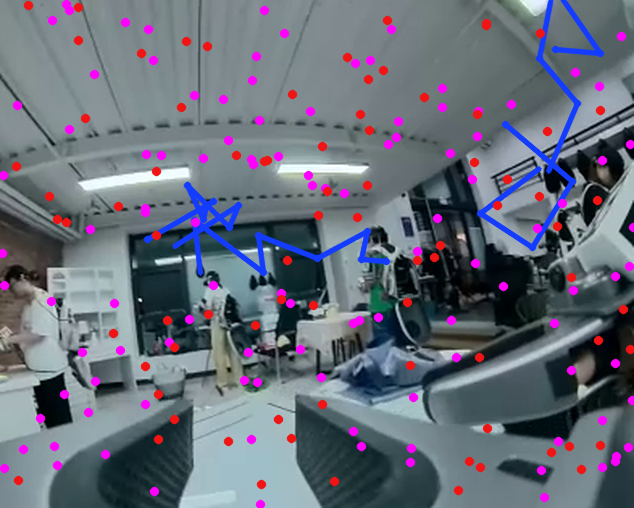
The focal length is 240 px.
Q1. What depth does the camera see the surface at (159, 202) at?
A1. Close to 3.3 m.

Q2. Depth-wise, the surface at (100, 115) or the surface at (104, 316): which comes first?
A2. The surface at (100, 115), I think.

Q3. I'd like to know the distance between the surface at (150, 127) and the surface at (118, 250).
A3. Roughly 2.2 m.

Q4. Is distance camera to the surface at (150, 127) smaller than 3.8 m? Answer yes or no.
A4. Yes.

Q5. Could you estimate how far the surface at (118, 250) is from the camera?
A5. I'd say 3.0 m.

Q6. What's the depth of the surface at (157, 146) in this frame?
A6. I'd say 1.9 m.

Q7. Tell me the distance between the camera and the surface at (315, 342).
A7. I'd estimate 2.7 m.

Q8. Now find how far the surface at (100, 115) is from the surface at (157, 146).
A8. Looks like 0.6 m.

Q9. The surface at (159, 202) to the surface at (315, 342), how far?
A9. Looks like 3.1 m.

